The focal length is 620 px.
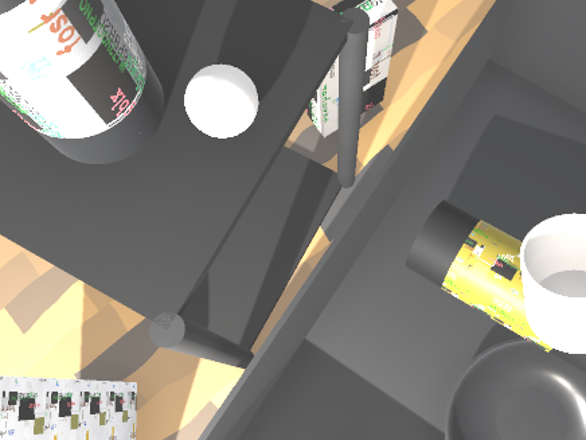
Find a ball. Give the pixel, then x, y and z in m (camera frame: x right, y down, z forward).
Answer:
[221, 101], at (-0.040, -0.066, 0.348)

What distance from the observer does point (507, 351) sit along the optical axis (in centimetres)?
60.8

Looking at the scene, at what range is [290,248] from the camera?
683mm

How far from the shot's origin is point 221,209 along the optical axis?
37.4 cm

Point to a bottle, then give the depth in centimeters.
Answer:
[496,292], 54.0 centimeters

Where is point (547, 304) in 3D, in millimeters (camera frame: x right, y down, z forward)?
(187, 62, 446)

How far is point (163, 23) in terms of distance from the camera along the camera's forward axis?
1.346 feet

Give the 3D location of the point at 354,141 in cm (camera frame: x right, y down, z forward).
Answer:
(5.8, -7.3, 57.9)

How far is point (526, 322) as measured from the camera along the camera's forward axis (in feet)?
1.754

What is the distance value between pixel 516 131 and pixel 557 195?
0.089 m

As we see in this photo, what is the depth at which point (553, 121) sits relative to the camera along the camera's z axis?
2.328ft

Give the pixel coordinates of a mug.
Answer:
(579, 271)

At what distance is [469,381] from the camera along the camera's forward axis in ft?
2.016

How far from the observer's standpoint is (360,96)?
493mm
